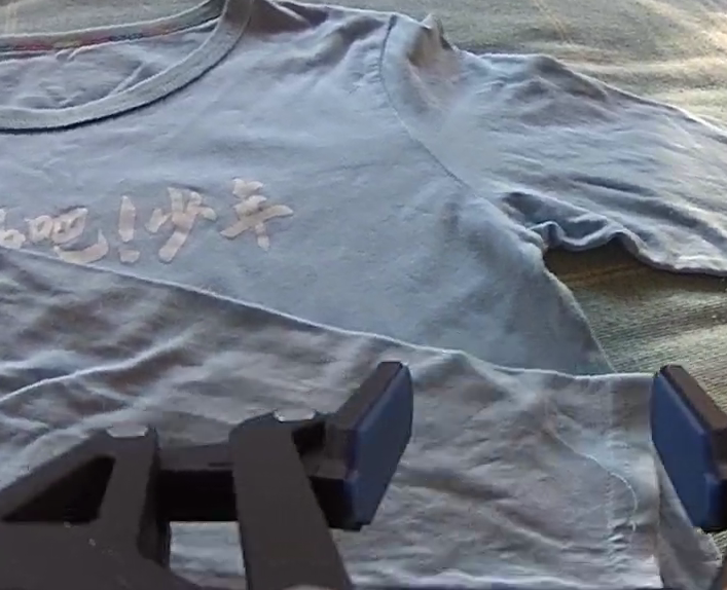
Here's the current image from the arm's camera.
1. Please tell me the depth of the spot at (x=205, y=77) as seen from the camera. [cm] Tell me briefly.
36.5 centimeters.
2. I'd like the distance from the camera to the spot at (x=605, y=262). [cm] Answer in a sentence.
I'd say 31.7 centimeters.
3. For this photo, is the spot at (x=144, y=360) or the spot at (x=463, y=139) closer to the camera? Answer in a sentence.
The spot at (x=144, y=360) is the nearer one.
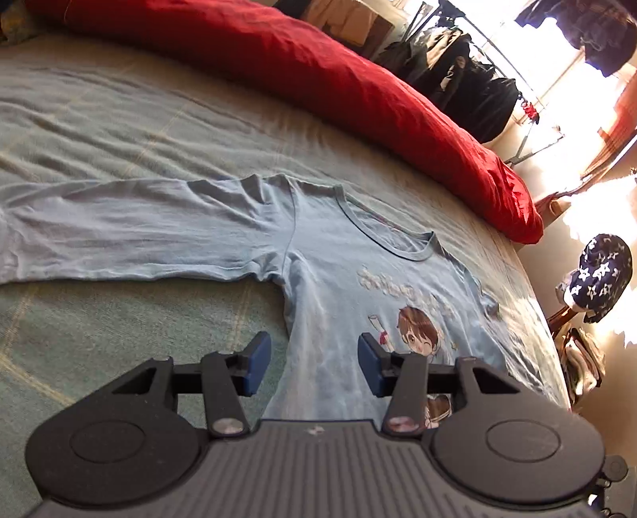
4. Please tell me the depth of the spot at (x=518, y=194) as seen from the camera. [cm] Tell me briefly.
89.8 centimeters.
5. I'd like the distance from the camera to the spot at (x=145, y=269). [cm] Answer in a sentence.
I'd say 19.9 centimeters.
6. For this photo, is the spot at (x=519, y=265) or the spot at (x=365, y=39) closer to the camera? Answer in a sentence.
The spot at (x=519, y=265) is the nearer one.
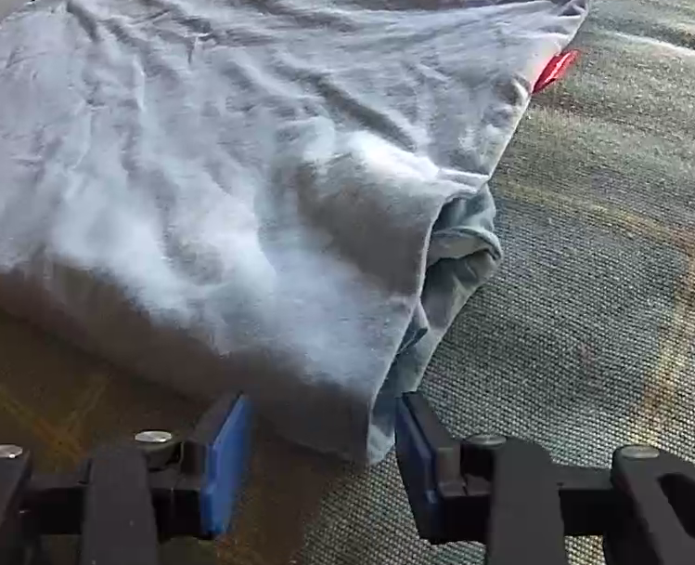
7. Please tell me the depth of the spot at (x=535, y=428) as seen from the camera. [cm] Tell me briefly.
19.0 centimeters.
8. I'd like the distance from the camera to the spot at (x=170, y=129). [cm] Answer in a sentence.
I'd say 29.1 centimeters.
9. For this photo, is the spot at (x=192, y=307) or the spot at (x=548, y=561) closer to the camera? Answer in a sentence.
The spot at (x=548, y=561) is the nearer one.
